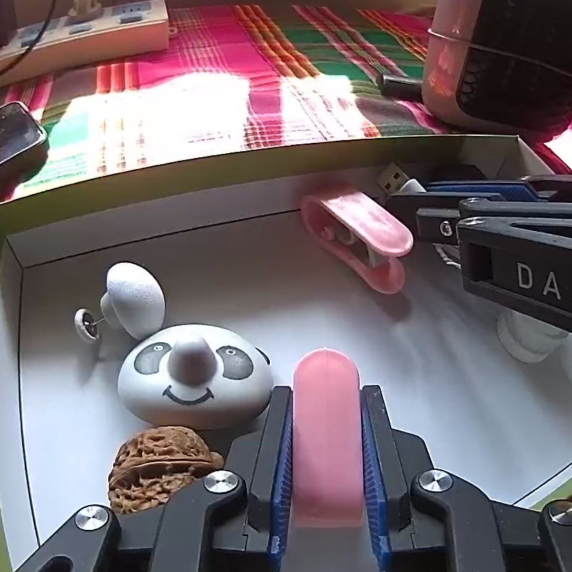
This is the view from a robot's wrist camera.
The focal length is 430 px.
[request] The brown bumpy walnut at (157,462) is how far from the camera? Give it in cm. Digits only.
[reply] 8.7
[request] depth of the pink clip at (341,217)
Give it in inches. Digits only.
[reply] 6.0
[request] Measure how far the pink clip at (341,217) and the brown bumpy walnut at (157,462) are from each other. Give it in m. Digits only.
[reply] 0.103
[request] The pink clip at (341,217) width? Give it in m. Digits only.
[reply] 0.025
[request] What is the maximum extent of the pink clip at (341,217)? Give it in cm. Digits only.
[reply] 4.5
